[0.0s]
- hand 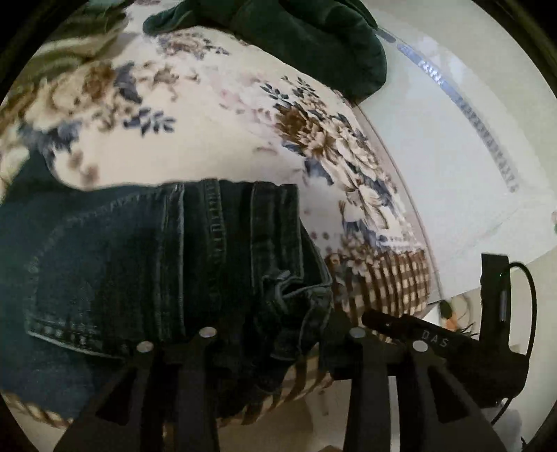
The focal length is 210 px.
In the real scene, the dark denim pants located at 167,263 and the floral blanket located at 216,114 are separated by 229 mm, point to point.
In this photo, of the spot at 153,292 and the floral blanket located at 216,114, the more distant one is the floral blanket located at 216,114.
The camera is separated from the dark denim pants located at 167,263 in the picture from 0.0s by 115 mm.
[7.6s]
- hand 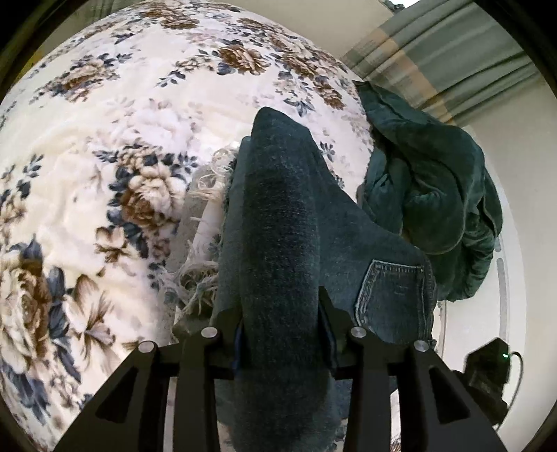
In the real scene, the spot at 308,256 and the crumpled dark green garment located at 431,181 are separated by 512 mm, point to point.
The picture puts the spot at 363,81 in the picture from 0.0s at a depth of 561 mm.
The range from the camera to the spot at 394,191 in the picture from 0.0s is 415 mm.
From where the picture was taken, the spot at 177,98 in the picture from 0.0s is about 234 mm away.
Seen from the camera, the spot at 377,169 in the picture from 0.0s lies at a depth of 416 mm.
